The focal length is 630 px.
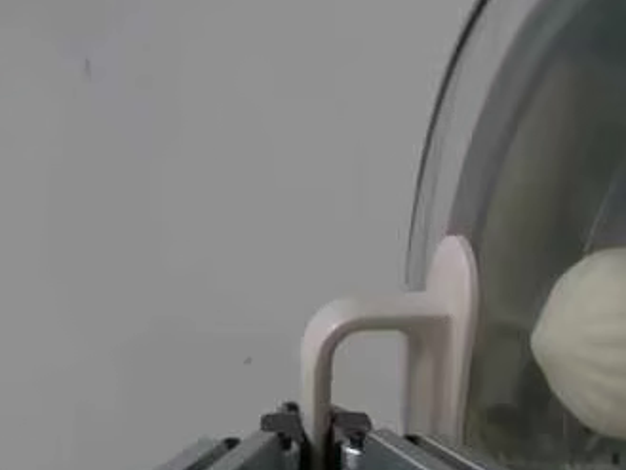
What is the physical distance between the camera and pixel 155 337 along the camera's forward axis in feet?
1.646

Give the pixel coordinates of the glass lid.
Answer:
(560,145)

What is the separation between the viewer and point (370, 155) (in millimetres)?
504

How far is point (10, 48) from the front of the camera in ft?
1.560

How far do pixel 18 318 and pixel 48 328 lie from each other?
0.084ft

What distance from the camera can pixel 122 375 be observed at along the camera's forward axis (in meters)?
0.502

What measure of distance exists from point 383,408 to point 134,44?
1.163 ft

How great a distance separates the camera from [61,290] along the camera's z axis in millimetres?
493

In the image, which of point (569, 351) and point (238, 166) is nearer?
point (569, 351)

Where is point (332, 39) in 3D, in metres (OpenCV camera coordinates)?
(0.014, -0.150, 0.493)

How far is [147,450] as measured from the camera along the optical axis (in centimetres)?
50.9

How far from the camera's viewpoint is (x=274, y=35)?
1.604 ft

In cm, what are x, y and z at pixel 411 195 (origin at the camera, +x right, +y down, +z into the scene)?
(7.8, -3.1, 51.0)

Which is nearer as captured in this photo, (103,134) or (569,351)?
(569,351)

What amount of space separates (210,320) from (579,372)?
318 mm

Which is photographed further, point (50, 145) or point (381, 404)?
point (381, 404)

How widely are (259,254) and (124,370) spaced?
147 mm

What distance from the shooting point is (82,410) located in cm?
50.2
